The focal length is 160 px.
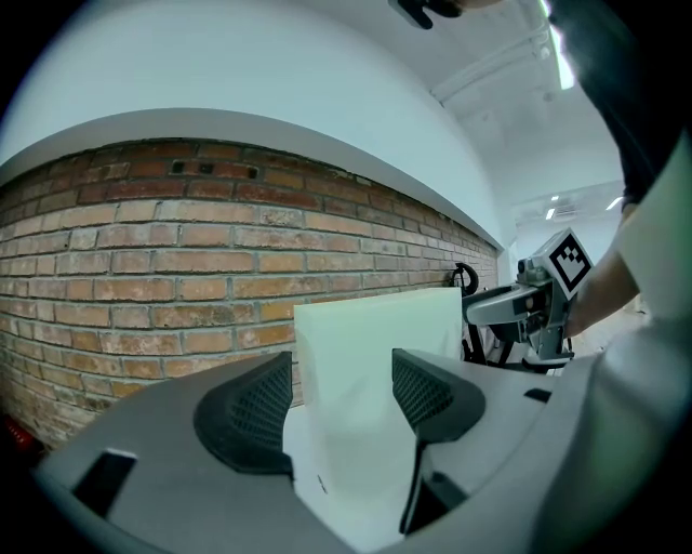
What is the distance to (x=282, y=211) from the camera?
396mm

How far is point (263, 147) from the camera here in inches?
14.39

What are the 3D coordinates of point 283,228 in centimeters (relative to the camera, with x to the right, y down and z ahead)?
(-15.4, -11.7, 39.6)

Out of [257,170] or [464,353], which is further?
[464,353]

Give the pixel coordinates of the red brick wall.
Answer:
(163, 259)

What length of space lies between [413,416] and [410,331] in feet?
0.182

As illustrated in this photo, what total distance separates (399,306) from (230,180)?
1.522 ft

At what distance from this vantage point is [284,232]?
39.7cm

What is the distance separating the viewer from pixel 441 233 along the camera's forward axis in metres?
0.861

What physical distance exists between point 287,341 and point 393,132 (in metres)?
0.751

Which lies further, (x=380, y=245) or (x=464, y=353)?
(x=464, y=353)

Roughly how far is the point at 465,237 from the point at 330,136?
4.181 ft

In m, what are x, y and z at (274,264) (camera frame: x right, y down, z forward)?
(-0.170, -0.024, 0.379)

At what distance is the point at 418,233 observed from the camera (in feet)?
2.363

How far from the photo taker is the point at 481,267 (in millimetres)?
1341

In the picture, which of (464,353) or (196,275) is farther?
(464,353)

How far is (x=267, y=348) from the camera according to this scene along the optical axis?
13.87 inches

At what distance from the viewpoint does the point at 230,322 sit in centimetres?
31.5
